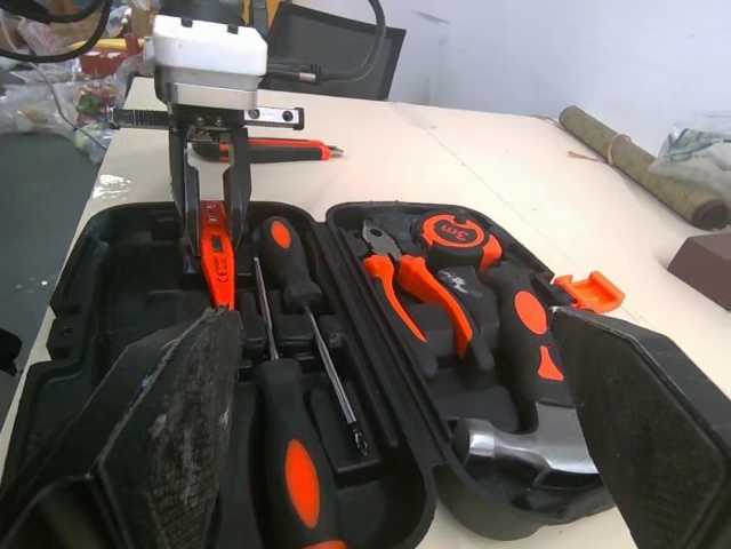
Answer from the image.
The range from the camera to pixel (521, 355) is 9.1 inches.
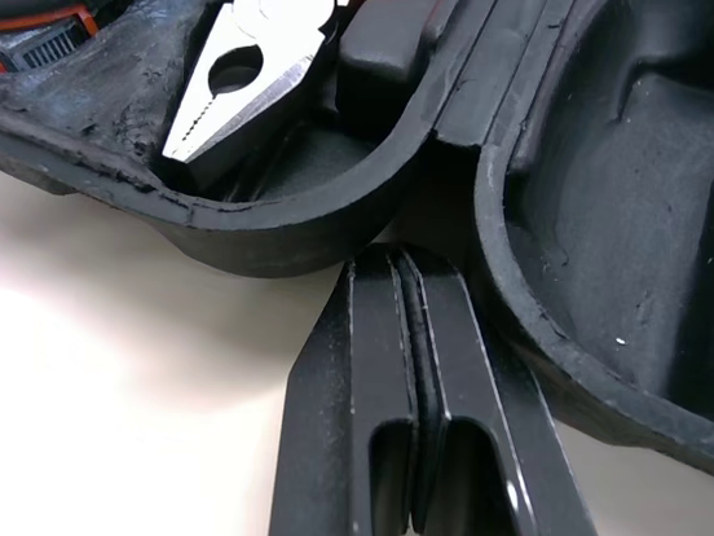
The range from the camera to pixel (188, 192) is 3.4 inches.
